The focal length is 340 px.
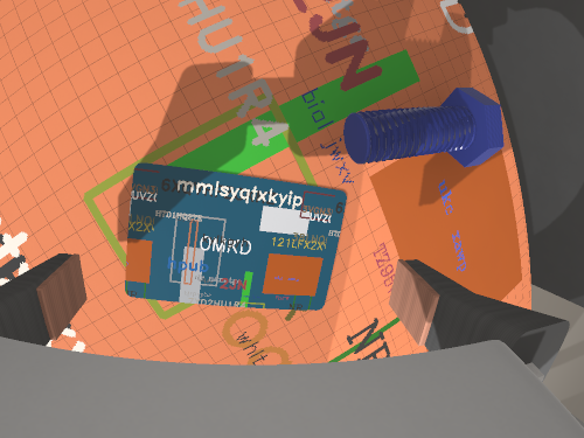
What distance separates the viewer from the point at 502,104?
430 millimetres

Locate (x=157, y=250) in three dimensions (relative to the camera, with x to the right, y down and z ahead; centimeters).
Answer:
(-5.1, 1.2, 12.1)

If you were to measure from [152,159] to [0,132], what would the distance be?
0.219 feet

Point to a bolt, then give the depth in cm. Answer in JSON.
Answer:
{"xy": [428, 130], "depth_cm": 12.0}

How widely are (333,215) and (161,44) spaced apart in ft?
0.32

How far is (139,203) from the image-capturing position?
11.6cm

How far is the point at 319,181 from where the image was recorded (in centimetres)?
13.6

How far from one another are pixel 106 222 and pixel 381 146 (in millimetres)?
106

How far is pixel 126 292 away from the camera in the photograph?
12.1cm

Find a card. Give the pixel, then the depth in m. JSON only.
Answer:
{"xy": [230, 238], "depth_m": 0.129}

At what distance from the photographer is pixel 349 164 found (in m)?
0.14

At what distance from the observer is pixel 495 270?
183mm

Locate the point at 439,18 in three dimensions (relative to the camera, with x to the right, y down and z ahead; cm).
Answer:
(7.8, -10.0, 14.0)

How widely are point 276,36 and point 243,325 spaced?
12.0 centimetres

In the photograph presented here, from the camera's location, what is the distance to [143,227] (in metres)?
0.12

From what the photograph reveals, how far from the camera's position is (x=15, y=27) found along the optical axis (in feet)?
0.28
